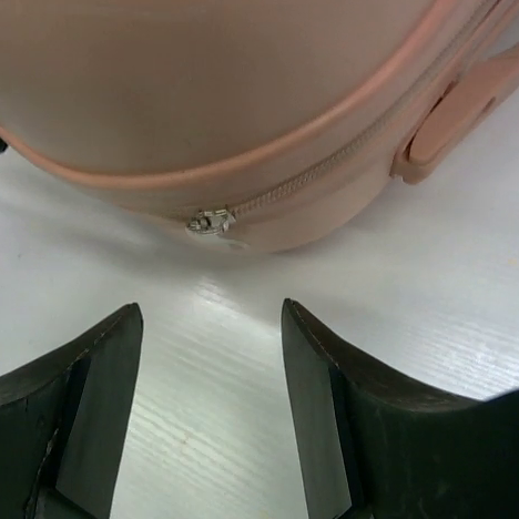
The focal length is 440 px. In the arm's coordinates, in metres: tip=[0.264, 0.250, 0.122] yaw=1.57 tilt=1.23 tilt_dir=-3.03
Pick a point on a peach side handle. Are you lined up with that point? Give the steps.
Peach side handle: at (474, 110)
Going straight down, the gripper lands at: (273, 350)
Gap right in the picture ≈ 0.096 m
Gap up in the picture ≈ 0.074 m
Picture right, in the arm's axes = (cos(yaw), sin(yaw)) = (cos(1.57), sin(1.57)) = (0.001, 1.000)
Picture up, in the arm's axes = (-sin(yaw), cos(yaw)) = (-1.000, 0.001)
Move = gap right · picture right + gap up · picture up = 0.096 · (0.001, 1.000) + 0.074 · (-1.000, 0.001) = (-0.074, 0.096) m
Goal = tip + move = (0.264, 0.250) + (-0.074, 0.096) = (0.190, 0.346) m
Distance to move = √((-0.074)² + 0.096²) = 0.121 m
Lined up (within 0.02 m)? 0.121 ≥ 0.02, so no
